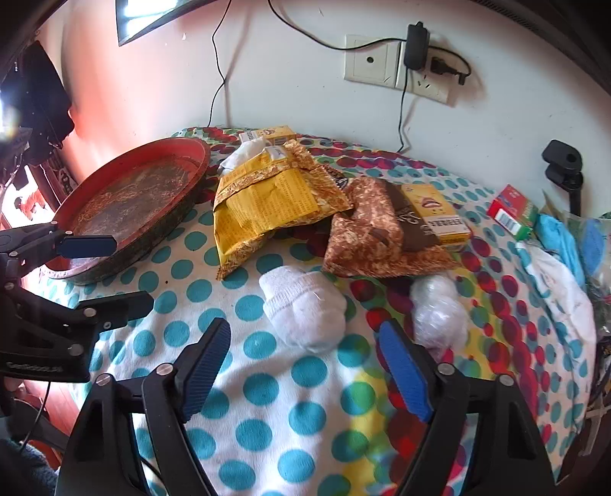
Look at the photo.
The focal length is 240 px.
<question>Of the right or left border of the picture, which does the yellow box at (435, 214) sit away from?</question>
<answer>Left.</answer>
<question>Which side of the yellow box at (435, 214) would you tap to send it away from the middle of the picture, right or left?</question>
<answer>Left.</answer>
